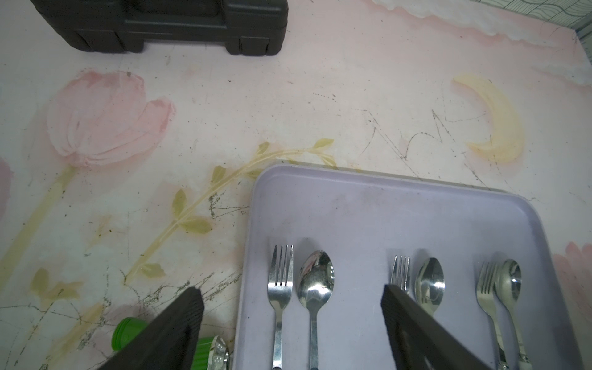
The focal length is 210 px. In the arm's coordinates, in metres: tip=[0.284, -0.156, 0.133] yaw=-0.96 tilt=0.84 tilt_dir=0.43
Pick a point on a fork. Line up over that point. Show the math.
Fork: pixel (282, 266)
Going straight down, the gripper lands at: (269, 279)
Gap right in the picture ≈ 0.012 m
Gap up in the picture ≈ 0.011 m
Picture right, in the arm's axes = (cos(yaw), sin(yaw)) = (cos(-0.96), sin(-0.96)) = (0.574, -0.819)
Picture up, in the arm's axes = (-sin(yaw), cos(yaw)) = (0.819, 0.574)
Move = gap right × picture right + gap up × picture up = 0.012 × (0.574, -0.819) + 0.011 × (0.819, 0.574) = (0.016, -0.004) m
New position = tip + move = (0.284, -0.156) + (0.016, -0.004) = (0.300, -0.160) m
Distance to move = √(0.016² + (-0.004)²) = 0.016 m
Lined up to begin with (within 0.02 m)? 0.016 < 0.02, so yes
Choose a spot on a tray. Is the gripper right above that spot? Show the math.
Tray: pixel (364, 217)
Going straight down, the gripper lands at: (269, 279)
Gap right in the picture ≈ 0.108 m
Gap up in the picture ≈ 0.060 m
Picture right, in the arm's axes = (cos(yaw), sin(yaw)) = (cos(-0.96), sin(-0.96)) = (0.574, -0.819)
Picture up, in the arm's axes = (-sin(yaw), cos(yaw)) = (0.819, 0.574)
Move = gap right × picture right + gap up × picture up = 0.108 × (0.574, -0.819) + 0.060 × (0.819, 0.574) = (0.111, -0.054) m
New position = tip + move = (0.284, -0.156) + (0.111, -0.054) = (0.395, -0.210) m
Distance to move = √(0.111² + (-0.054)²) = 0.123 m
Lined up (within 0.02 m)? 0.123 ≥ 0.02, so no
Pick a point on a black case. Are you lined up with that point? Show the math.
Black case: pixel (105, 26)
Going straight down, the gripper lands at: (269, 279)
Gap right in the picture ≈ -0.172 m
Gap up in the picture ≈ 0.217 m
Picture right, in the arm's axes = (cos(yaw), sin(yaw)) = (cos(-0.96), sin(-0.96)) = (0.574, -0.819)
Picture up, in the arm's axes = (-sin(yaw), cos(yaw)) = (0.819, 0.574)
Move = gap right × picture right + gap up × picture up = -0.172 × (0.574, -0.819) + 0.217 × (0.819, 0.574) = (0.079, 0.265) m
New position = tip + move = (0.284, -0.156) + (0.079, 0.265) = (0.363, 0.109) m
Distance to move = √(0.079² + 0.265²) = 0.277 m
Lined up (within 0.02 m)? 0.277 ≥ 0.02, so no
